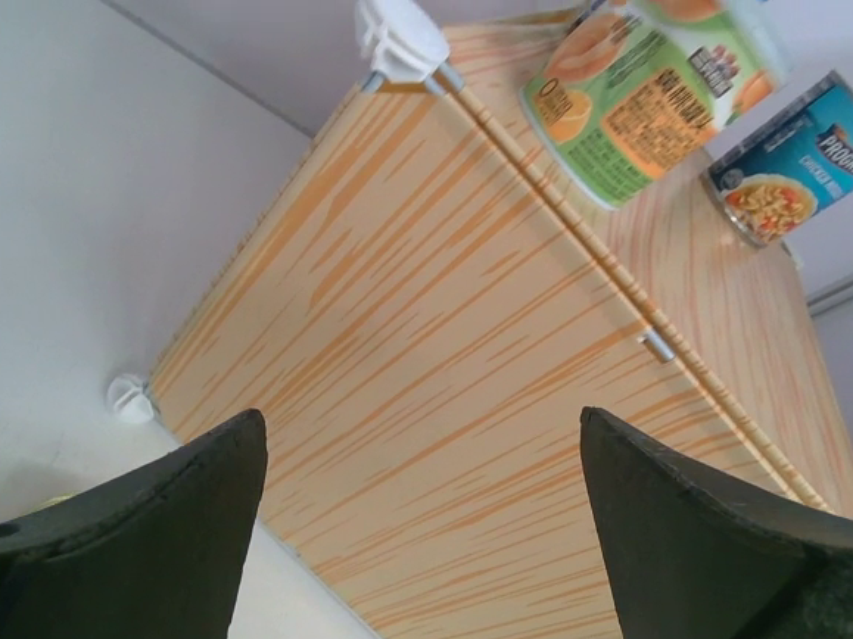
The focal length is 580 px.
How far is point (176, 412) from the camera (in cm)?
38.0
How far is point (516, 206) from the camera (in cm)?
21.6
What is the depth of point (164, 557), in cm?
9.2
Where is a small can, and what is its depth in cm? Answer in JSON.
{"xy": [824, 146], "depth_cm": 41.1}
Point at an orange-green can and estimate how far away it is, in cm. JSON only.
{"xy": [650, 75], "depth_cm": 22.0}
